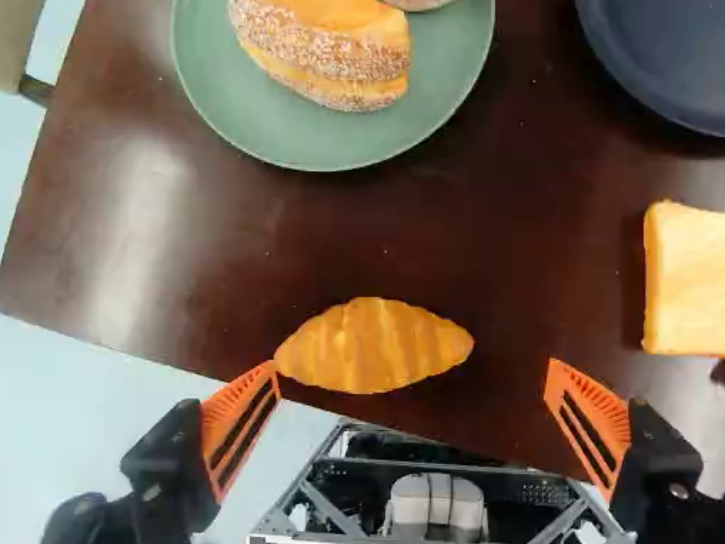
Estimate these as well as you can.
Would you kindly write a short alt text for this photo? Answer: Orange gripper fingers on either side of a croissant-shaped item near the edge of a dark table.
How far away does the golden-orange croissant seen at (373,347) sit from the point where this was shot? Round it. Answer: 9 in.
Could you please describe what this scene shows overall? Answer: A dark brown, glossy tabletop is seen from above, with several bread-like items on it, some of them resting on a green plate. A dark blue dish sits in the upper right corner. Two orange gripper fingers reach in from the bottom, and part of a metal-framed machine is visible below the table's edge.
